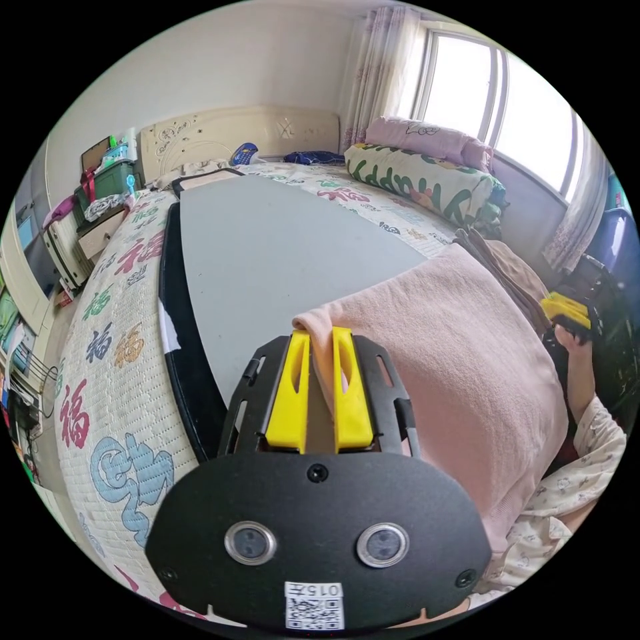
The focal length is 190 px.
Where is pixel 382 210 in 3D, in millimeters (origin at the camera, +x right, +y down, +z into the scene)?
(259, -519, 719)

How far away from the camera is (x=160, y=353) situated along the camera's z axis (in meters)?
0.24

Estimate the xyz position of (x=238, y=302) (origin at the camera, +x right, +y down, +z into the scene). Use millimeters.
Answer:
(-148, -42, 302)

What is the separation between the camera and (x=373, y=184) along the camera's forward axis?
3.732ft

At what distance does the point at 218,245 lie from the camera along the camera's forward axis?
411mm

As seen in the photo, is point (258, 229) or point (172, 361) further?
point (258, 229)

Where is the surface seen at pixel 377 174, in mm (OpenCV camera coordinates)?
(383, -1105, 1060)

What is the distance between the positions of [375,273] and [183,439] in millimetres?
451

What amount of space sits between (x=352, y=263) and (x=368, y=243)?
119 millimetres

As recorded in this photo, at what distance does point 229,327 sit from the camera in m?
0.27

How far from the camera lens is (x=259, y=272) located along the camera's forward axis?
353 millimetres

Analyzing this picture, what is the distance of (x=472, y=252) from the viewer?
583mm

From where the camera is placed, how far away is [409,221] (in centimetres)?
69.0

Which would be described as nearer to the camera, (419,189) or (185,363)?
(185,363)

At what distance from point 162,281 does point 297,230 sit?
369 millimetres

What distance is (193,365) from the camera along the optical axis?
9.17 inches

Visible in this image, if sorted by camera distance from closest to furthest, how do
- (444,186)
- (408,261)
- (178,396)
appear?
(178,396)
(408,261)
(444,186)

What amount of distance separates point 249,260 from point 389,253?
0.35 meters

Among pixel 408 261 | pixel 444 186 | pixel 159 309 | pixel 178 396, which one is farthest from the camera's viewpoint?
pixel 444 186

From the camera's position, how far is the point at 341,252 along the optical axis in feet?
1.40

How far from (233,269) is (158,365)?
237mm

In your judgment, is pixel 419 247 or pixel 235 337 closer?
pixel 235 337

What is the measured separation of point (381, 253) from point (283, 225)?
0.942 ft
